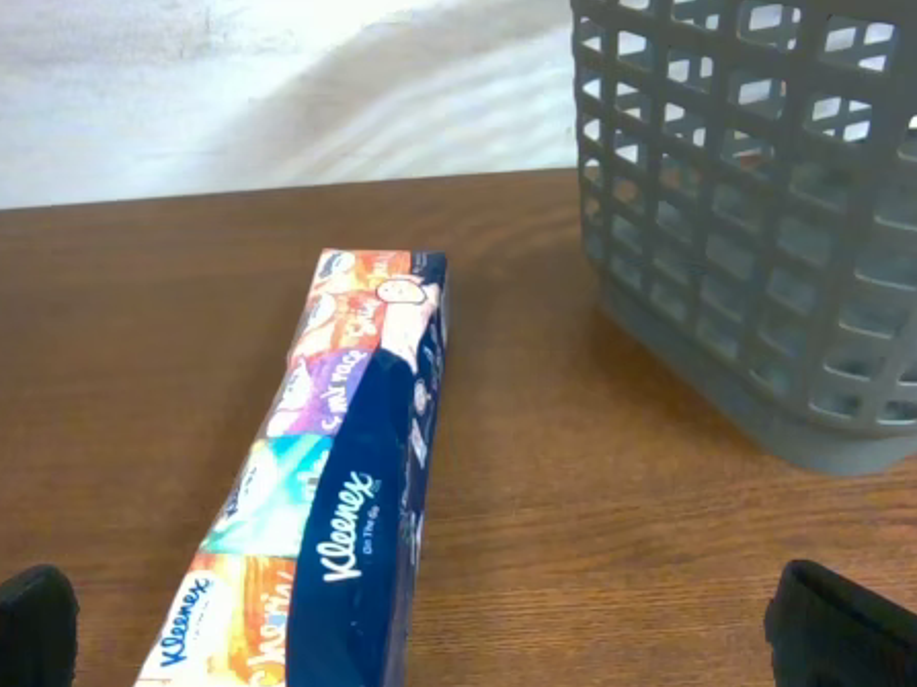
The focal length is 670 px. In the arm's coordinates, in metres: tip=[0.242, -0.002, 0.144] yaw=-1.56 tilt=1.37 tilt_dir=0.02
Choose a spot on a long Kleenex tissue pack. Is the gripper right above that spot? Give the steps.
Long Kleenex tissue pack: pixel (273, 661)
Spot straight below the gripper: below the image
Gap right in the image ≈ -0.055 m
Gap up in the image ≈ 0.048 m
Image right, in the arm's axes = (cos(yaw), sin(yaw)) = (cos(-1.56), sin(-1.56)) = (0.011, -1.000)
Image up, in the arm's axes = (-sin(yaw), cos(yaw)) = (1.000, 0.011)
Move = gap right × image right + gap up × image up = -0.055 × (0.011, -1.000) + 0.048 × (1.000, 0.011) = (0.047, 0.056) m
New position = tip + move = (0.242, -0.002) + (0.047, 0.056) = (0.289, 0.054) m
Distance to move = √(0.047² + 0.056²) = 0.073 m
Lined up (within 0.02 m)? 0.073 ≥ 0.02, so no
